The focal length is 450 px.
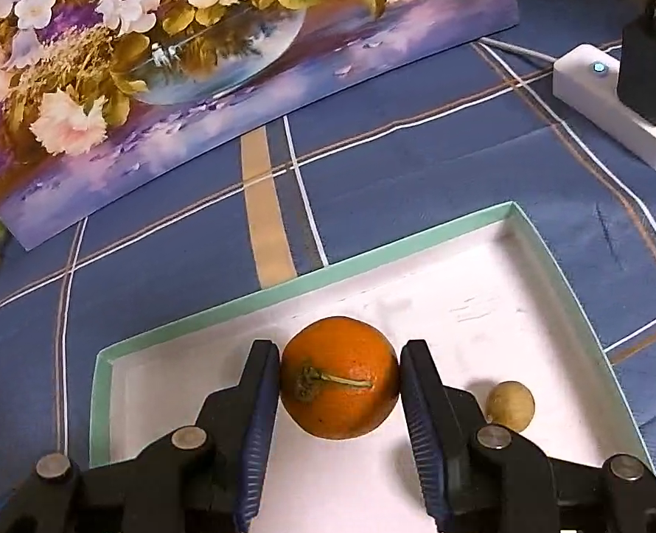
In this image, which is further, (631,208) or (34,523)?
(631,208)

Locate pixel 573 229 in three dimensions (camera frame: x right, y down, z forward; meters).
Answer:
(0.150, -0.021, 0.246)

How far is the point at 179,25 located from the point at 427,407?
1.186 ft

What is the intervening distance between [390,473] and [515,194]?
0.616 feet

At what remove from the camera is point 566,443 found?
191mm

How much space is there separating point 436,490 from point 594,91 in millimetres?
305

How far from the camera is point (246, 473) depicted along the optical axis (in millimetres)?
76

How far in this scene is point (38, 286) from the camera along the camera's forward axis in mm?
397

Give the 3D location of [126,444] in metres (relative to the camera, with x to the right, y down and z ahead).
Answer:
(-0.137, 0.123, 0.270)

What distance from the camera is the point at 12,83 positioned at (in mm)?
322

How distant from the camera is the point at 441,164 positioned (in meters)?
0.307

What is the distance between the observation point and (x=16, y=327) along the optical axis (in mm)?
377

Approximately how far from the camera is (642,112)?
0.236 metres

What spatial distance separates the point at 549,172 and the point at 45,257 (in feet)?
1.577

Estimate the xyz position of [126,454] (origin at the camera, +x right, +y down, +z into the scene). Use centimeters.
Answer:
(-13.6, 12.9, 26.7)

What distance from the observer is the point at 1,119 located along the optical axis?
342mm

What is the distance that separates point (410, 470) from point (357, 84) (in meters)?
0.325

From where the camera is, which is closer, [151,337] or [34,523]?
[34,523]

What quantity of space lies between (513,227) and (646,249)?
0.286ft

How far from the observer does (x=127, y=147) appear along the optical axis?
0.391 m

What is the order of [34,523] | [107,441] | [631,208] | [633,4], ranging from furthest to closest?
[633,4] → [107,441] → [631,208] → [34,523]

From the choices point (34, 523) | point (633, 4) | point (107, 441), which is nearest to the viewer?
point (34, 523)

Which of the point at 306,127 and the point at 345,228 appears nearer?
the point at 345,228
